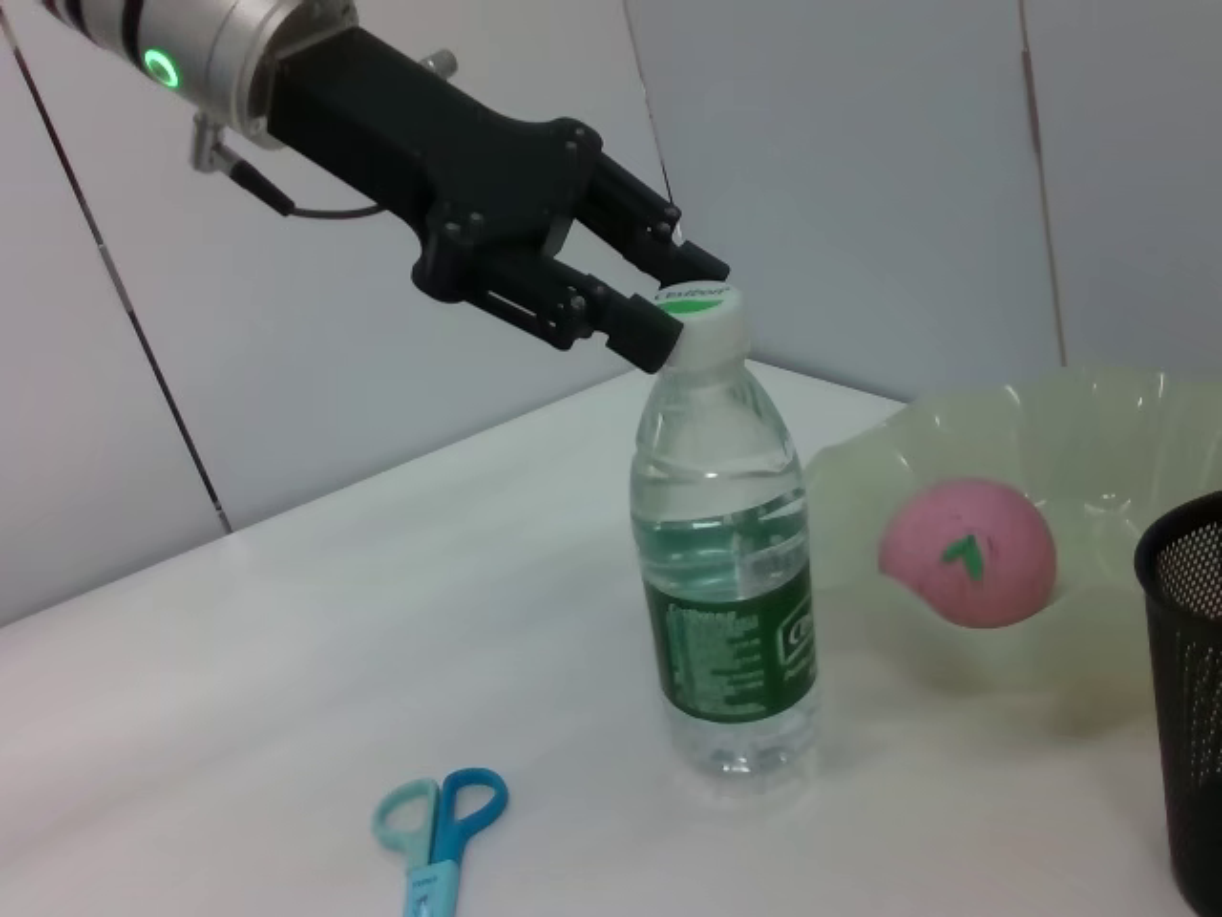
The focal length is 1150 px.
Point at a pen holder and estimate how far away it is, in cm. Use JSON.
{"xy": [1180, 545], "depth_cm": 32.7}
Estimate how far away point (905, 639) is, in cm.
45.6
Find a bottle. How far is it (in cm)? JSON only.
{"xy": [718, 495], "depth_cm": 37.3}
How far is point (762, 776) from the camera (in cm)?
43.4
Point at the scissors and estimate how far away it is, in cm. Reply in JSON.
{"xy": [434, 849], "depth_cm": 43.4}
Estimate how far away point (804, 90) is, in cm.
69.8
